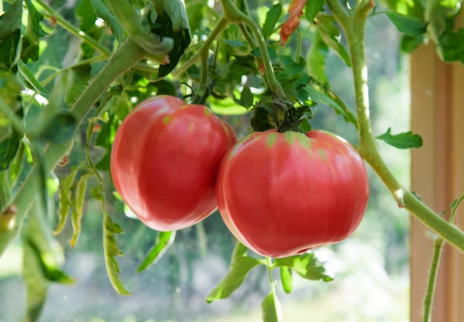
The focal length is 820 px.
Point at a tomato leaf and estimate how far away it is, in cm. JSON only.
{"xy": [112, 253], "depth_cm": 60.0}
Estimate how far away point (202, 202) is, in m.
0.511
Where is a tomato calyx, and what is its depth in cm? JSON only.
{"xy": [281, 115], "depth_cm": 50.2}
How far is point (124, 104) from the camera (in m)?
0.657
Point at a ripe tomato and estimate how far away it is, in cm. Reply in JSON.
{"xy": [291, 191], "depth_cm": 46.3}
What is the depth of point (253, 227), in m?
0.472
